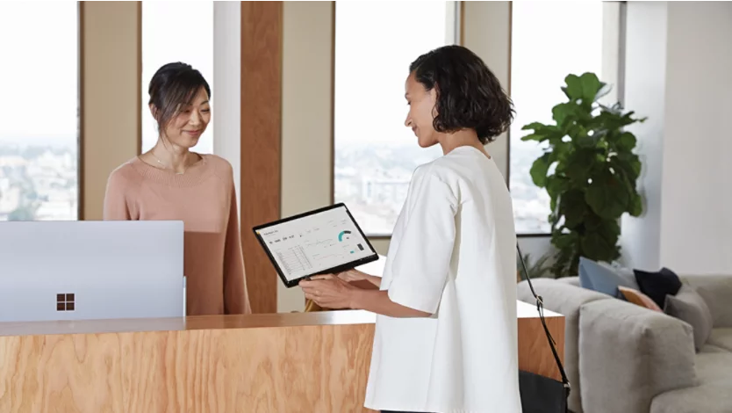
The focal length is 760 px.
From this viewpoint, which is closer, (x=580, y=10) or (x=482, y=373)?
(x=482, y=373)

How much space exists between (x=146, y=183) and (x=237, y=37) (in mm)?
1635

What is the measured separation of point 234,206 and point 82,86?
3408 millimetres

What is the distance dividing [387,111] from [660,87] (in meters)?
2.40

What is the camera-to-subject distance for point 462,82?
161cm

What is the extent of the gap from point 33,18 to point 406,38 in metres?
2.89

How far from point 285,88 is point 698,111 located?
11.8 feet

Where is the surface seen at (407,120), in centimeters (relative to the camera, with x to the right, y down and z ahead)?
(9, -19, 170)

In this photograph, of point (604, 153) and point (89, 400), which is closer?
point (89, 400)

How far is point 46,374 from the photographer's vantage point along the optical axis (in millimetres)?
1770

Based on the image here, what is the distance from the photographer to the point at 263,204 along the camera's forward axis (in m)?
3.05

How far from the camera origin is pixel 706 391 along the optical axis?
11.5 ft

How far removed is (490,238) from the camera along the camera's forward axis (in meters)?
1.56

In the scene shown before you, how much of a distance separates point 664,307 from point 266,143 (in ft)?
9.56

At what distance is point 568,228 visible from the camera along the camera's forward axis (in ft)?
20.7

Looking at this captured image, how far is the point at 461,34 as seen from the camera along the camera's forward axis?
6.41 m

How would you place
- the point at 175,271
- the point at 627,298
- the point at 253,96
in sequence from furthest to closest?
the point at 627,298
the point at 253,96
the point at 175,271

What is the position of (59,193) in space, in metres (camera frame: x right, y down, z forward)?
(-2.23, -0.09, 5.52)

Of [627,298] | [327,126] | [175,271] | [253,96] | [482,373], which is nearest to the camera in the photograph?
[482,373]

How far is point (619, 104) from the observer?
642 centimetres

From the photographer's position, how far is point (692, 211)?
22.0 ft

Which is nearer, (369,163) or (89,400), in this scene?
(89,400)

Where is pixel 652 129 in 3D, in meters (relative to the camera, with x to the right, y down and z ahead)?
(2.52, -0.68, 6.68)
